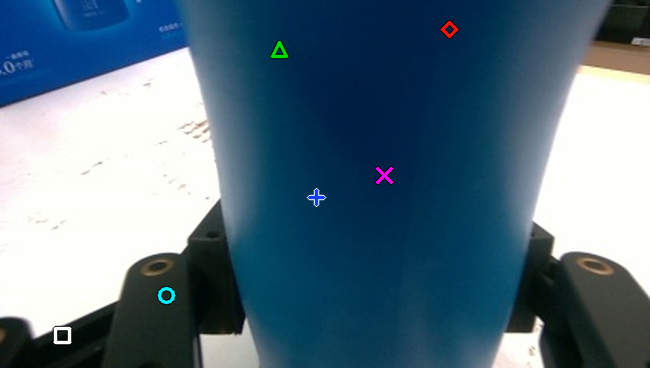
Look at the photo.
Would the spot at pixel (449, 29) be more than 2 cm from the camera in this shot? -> Yes.
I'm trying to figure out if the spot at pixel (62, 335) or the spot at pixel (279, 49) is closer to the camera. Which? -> The spot at pixel (279, 49).
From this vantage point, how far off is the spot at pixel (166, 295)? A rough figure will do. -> 6 cm.
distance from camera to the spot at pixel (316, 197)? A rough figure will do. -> 5 cm.
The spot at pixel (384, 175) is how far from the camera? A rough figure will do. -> 5 cm.
